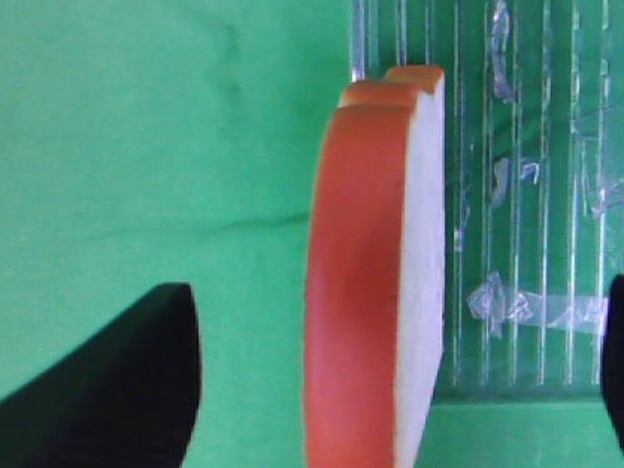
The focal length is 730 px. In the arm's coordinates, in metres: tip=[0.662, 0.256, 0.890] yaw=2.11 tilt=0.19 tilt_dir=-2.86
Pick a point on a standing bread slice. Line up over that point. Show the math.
Standing bread slice: pixel (356, 305)
Going straight down, the gripper lands at: (389, 276)
Gap right in the image ~ -0.006 m
Gap up in the image ~ -0.007 m
Image right, in the arm's axes = (cos(yaw), sin(yaw)) = (cos(2.11), sin(2.11)) = (-0.513, 0.858)
Image up, in the arm's axes = (-sin(yaw), cos(yaw)) = (-0.858, -0.513)
Move = gap right * image right + gap up * image up = -0.006 * (-0.513, 0.858) + (-0.007) * (-0.858, -0.513) = (0.009, -0.002) m
New position = tip + move = (0.662, 0.256) + (0.009, -0.002) = (0.671, 0.254) m
Length of the move = sqrt(0.009**2 + (-0.002)**2) = 0.009 m
Lined up before the move (within 0.02 m)? 0.009 < 0.02, so yes
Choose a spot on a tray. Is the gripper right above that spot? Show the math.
Tray: pixel (596, 35)
Going straight down, the gripper lands at: (389, 276)
Gap right in the image ~ 0.085 m
Gap up in the image ~ 0.042 m
Image right, in the arm's axes = (cos(yaw), sin(yaw)) = (cos(2.11), sin(2.11)) = (-0.513, 0.858)
Image up, in the arm's axes = (-sin(yaw), cos(yaw)) = (-0.858, -0.513)
Move = gap right * image right + gap up * image up = 0.085 * (-0.513, 0.858) + 0.042 * (-0.858, -0.513) = (-0.080, 0.051) m
New position = tip + move = (0.662, 0.256) + (-0.080, 0.051) = (0.582, 0.307) m
Length of the move = sqrt((-0.080)**2 + 0.051**2) = 0.095 m
Lined up (within 0.02 m)? 0.095 >= 0.02, so no
